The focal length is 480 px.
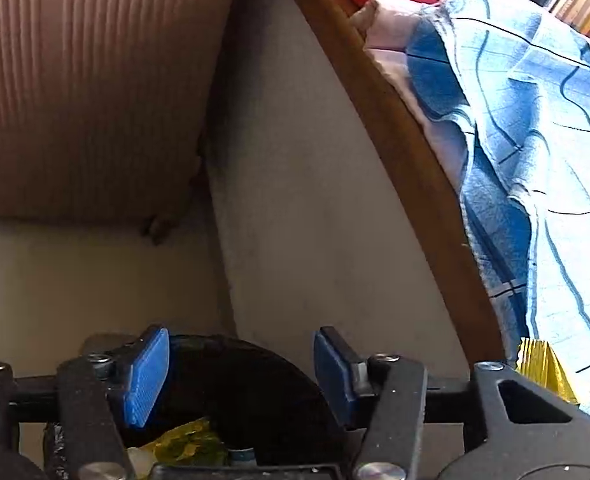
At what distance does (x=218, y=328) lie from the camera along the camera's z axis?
88.7 cm

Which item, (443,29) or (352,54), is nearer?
(443,29)

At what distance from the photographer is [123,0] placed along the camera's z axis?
20.46 inches

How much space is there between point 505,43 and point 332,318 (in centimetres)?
31.9

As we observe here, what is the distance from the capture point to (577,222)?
30.5cm

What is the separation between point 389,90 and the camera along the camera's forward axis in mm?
342

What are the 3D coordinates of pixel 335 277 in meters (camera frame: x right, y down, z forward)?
(0.042, 0.039, 0.490)

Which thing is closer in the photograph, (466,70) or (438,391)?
(438,391)

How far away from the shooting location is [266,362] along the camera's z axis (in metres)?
0.467

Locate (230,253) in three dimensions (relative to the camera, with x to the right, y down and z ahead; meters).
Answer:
(-0.117, 0.025, 0.864)

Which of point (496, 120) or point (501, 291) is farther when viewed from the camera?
point (496, 120)

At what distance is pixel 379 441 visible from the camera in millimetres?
71

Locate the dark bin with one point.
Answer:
(248, 394)

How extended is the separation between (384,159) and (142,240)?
0.690 meters

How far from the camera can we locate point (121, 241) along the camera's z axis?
0.920 metres

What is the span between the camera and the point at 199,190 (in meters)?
1.019

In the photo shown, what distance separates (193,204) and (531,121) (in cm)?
80.9

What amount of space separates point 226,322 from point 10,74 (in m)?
0.581
